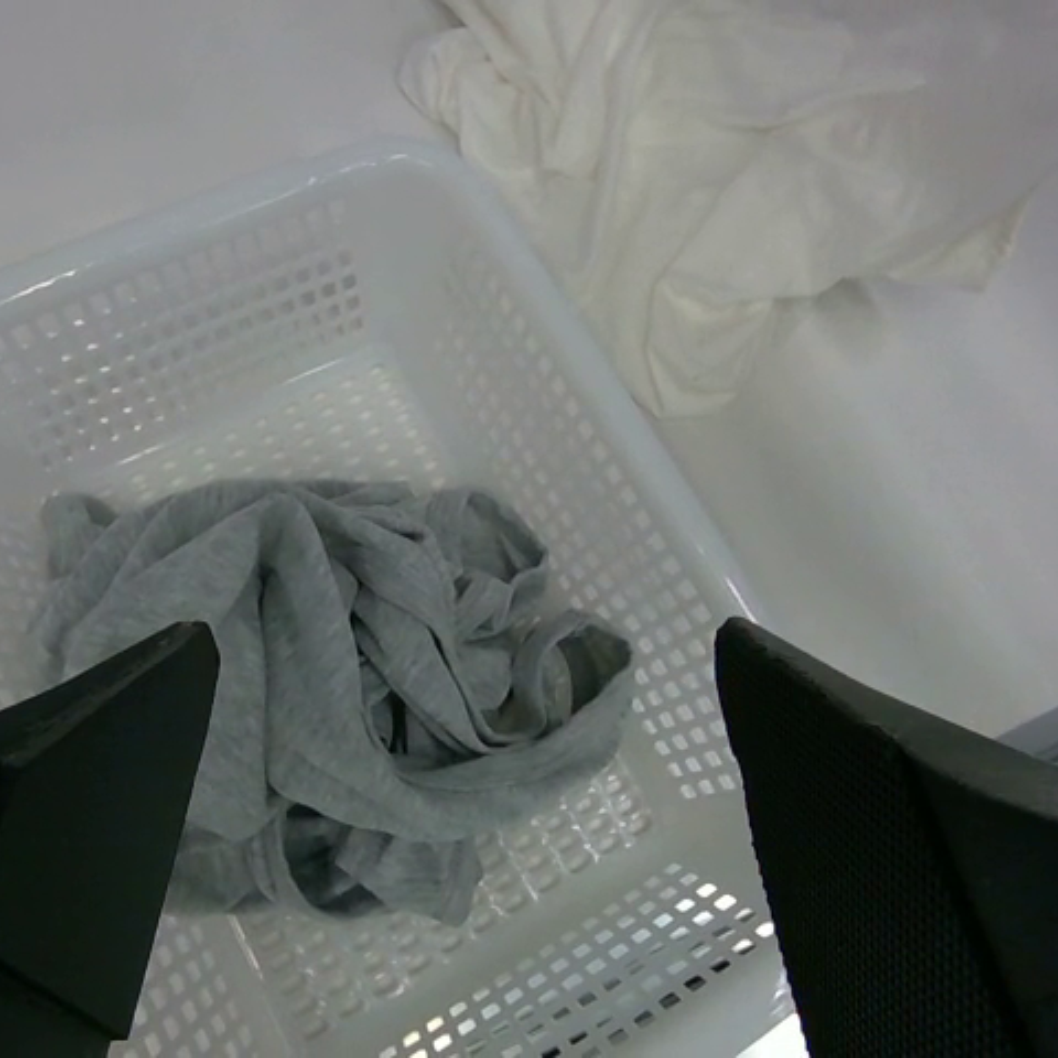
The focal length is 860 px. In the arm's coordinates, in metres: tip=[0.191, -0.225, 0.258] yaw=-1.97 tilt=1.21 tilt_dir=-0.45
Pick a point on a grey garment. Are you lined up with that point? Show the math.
Grey garment: pixel (404, 710)
Where the gripper would land if it went straight down: (404, 741)
Offset right in the picture ≈ 0.000 m
Offset up in the picture ≈ 0.011 m
Picture right, in the arm's axes = (cos(yaw), sin(yaw)) = (cos(-1.97), sin(-1.97)) = (-0.389, -0.921)
Picture up, in the arm's axes = (-sin(yaw), cos(yaw)) = (0.921, -0.389)
Move = offset right * picture right + offset up * picture up = 0.000 * (-0.389, -0.921) + 0.011 * (0.921, -0.389) = (0.010, -0.004) m
Goal = tip + move = (0.191, -0.225) + (0.010, -0.004) = (0.201, -0.229) m
Length of the move = sqrt(0.010^2 + (-0.004)^2) = 0.011 m
Lined up (within 0.02 m)? 0.011 < 0.02, so yes
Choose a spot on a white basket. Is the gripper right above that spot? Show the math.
White basket: pixel (344, 314)
Where the gripper would land if it went straight down: (404, 741)
Offset right in the picture ≈ -0.029 m
Offset up in the picture ≈ 0.198 m
Picture right, in the arm's axes = (cos(yaw), sin(yaw)) = (cos(-1.97), sin(-1.97)) = (-0.389, -0.921)
Picture up, in the arm's axes = (-sin(yaw), cos(yaw)) = (0.921, -0.389)
Move = offset right * picture right + offset up * picture up = -0.029 * (-0.389, -0.921) + 0.198 * (0.921, -0.389) = (0.194, -0.050) m
Goal = tip + move = (0.191, -0.225) + (0.194, -0.050) = (0.385, -0.275) m
Length of the move = sqrt(0.194^2 + (-0.050)^2) = 0.200 m
Lined up (within 0.02 m)? 0.200 >= 0.02, so no
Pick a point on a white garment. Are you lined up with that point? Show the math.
White garment: pixel (708, 164)
Where the gripper would land if it went straight down: (404, 741)
Offset right in the picture ≈ 0.150 m
Offset up in the picture ≈ 0.289 m
Picture right, in the arm's axes = (cos(yaw), sin(yaw)) = (cos(-1.97), sin(-1.97)) = (-0.389, -0.921)
Picture up, in the arm's axes = (-sin(yaw), cos(yaw)) = (0.921, -0.389)
Move = offset right * picture right + offset up * picture up = 0.150 * (-0.389, -0.921) + 0.289 * (0.921, -0.389) = (0.208, -0.251) m
Goal = tip + move = (0.191, -0.225) + (0.208, -0.251) = (0.399, -0.476) m
Length of the move = sqrt(0.208^2 + (-0.251)^2) = 0.326 m
Lined up (within 0.02 m)? 0.326 >= 0.02, so no
